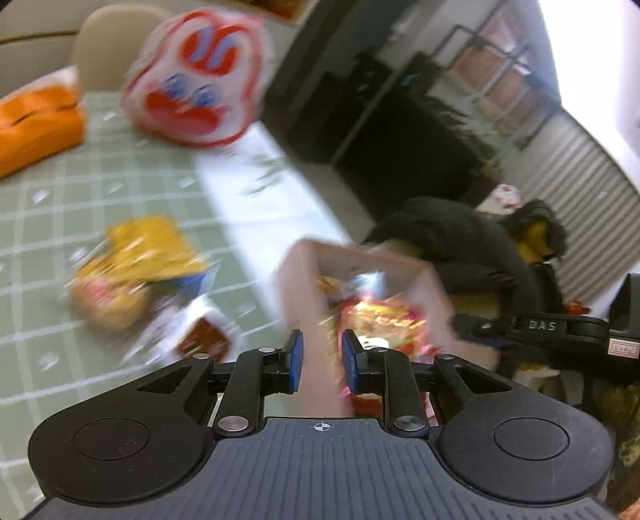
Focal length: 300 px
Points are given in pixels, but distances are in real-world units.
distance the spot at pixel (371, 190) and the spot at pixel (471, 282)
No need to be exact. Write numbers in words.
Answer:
one hundred seventy-three centimetres
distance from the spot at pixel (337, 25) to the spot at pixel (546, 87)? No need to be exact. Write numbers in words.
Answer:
two hundred eleven centimetres
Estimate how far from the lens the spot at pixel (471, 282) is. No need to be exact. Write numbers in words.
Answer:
fifty-seven centimetres
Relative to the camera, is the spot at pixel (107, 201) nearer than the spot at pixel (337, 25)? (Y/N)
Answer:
Y
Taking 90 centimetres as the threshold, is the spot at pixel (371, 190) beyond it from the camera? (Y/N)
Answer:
Y
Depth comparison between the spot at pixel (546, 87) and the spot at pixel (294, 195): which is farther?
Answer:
the spot at pixel (546, 87)
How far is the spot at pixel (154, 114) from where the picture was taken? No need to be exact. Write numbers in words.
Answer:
thirty-four centimetres
